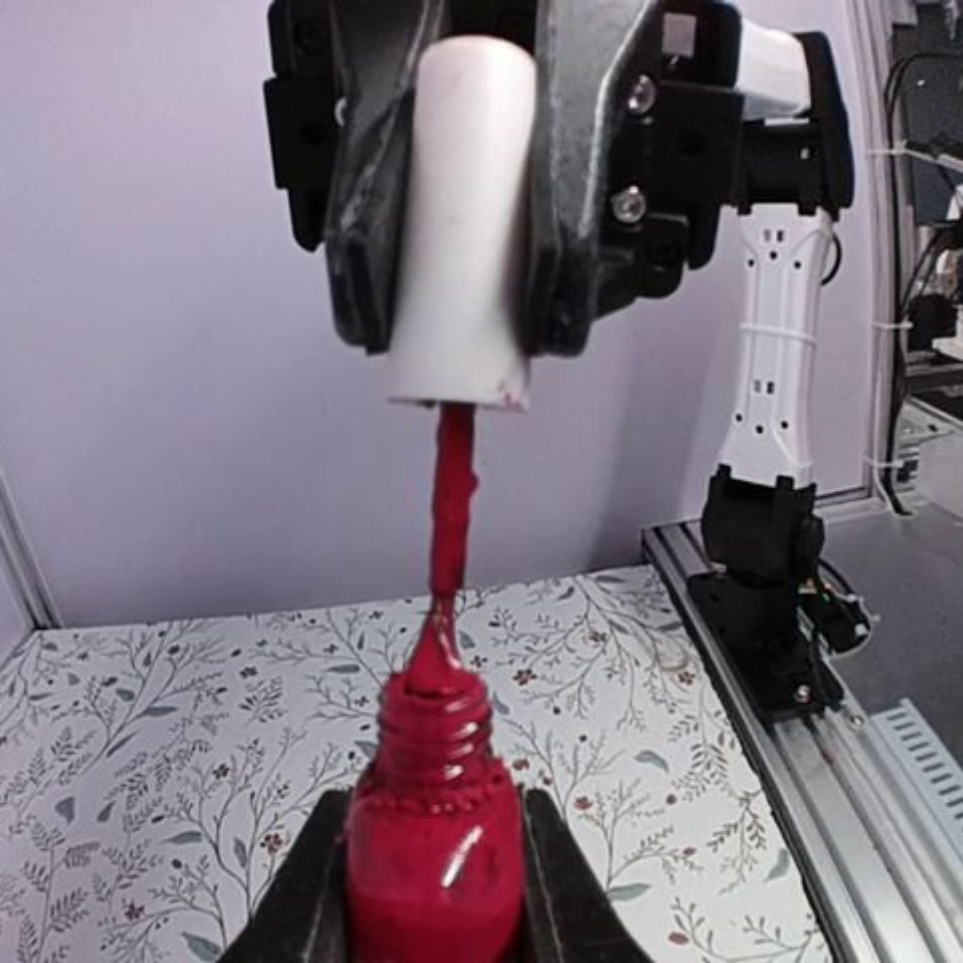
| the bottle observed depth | 6 centimetres |
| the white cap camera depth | 7 centimetres |
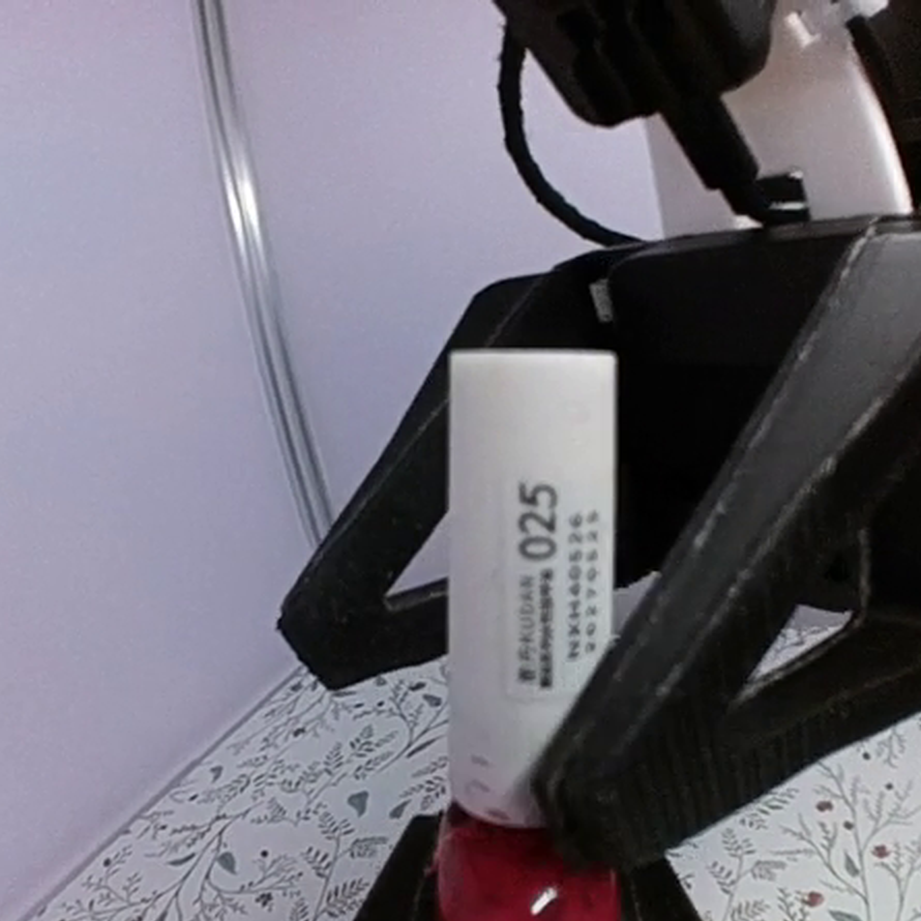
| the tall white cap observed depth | 6 centimetres |
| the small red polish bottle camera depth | 6 centimetres |
